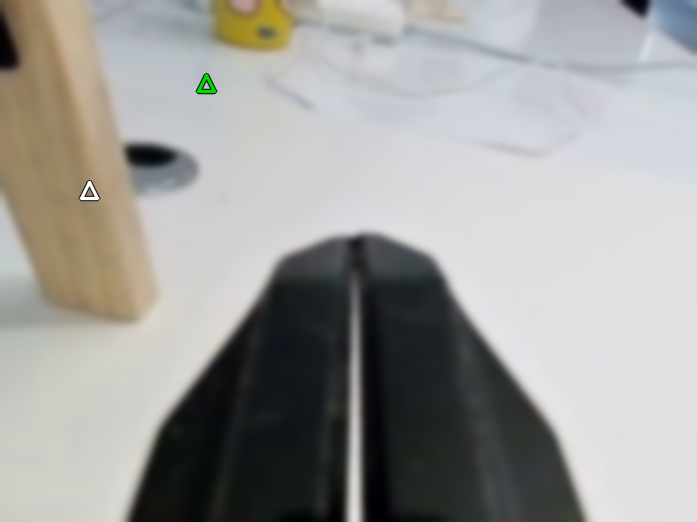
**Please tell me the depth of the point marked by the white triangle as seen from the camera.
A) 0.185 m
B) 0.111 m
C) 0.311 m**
A

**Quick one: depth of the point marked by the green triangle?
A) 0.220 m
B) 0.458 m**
B

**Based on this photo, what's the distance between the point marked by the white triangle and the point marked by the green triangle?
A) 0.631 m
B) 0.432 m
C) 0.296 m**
C

